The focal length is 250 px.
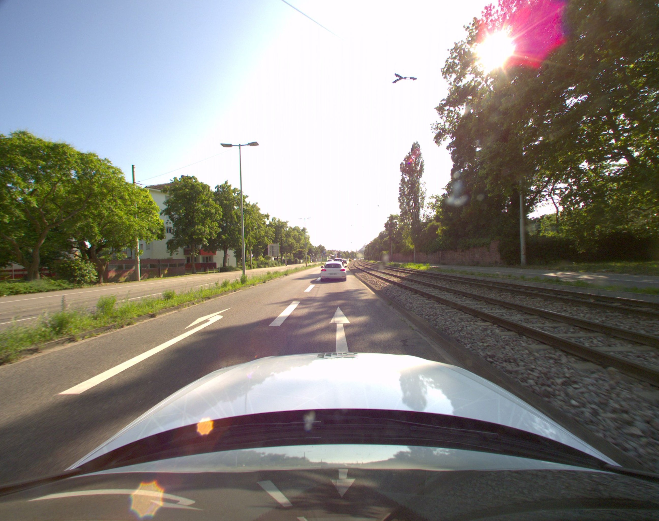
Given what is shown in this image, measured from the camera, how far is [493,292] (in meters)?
8.51

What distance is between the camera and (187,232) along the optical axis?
1216 inches

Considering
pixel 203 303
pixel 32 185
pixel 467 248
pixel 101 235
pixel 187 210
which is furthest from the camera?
pixel 187 210

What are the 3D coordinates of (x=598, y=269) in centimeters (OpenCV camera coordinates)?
(1382, 56, 1291)

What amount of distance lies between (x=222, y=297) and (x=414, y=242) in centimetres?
4076

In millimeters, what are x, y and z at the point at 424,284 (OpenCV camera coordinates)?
(4455, 1244, 12165)

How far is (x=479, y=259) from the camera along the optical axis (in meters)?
24.8

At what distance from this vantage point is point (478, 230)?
24810 millimetres

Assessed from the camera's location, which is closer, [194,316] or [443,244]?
[194,316]

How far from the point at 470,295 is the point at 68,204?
2518 cm

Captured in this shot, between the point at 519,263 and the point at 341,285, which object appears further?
the point at 519,263

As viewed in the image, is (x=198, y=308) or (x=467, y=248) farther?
(x=467, y=248)

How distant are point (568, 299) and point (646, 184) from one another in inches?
385

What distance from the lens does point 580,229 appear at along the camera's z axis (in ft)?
55.1

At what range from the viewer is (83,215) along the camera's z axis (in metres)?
17.0

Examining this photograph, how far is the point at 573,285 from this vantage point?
8908 mm

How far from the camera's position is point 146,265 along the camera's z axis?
28.8m

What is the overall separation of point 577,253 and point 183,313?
27227 mm

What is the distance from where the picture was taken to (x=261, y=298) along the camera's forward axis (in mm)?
9429

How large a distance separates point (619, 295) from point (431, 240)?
30.2 meters

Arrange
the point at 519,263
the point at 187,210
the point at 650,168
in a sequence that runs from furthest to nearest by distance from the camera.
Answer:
the point at 187,210, the point at 519,263, the point at 650,168

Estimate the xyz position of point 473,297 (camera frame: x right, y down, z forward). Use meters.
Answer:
(4.58, 1.23, 8.11)

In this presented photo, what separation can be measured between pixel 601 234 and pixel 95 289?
122ft
